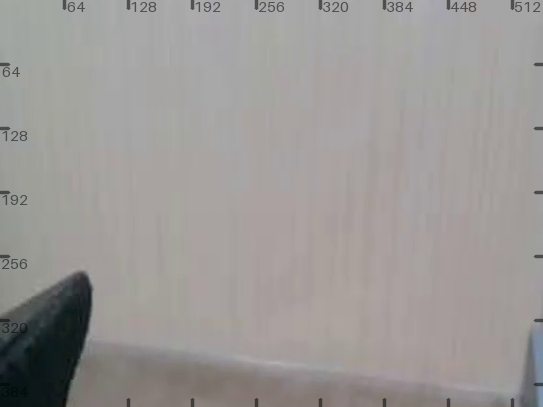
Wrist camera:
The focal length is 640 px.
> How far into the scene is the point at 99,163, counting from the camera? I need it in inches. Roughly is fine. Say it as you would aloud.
Forty-seven inches.
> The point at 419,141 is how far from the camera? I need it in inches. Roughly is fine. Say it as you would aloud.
Forty-two inches.
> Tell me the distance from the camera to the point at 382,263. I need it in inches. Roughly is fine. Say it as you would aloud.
Forty-four inches.
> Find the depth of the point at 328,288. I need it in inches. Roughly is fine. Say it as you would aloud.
Forty-five inches.
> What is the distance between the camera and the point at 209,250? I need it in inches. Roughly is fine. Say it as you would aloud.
Forty-six inches.
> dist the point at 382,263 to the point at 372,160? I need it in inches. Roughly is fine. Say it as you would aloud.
Six inches.
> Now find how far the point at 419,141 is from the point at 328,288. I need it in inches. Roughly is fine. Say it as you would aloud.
Ten inches.
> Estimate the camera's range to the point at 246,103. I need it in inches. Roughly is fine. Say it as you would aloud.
Forty-four inches.
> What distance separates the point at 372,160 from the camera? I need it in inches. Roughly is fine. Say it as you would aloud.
Forty-three inches.
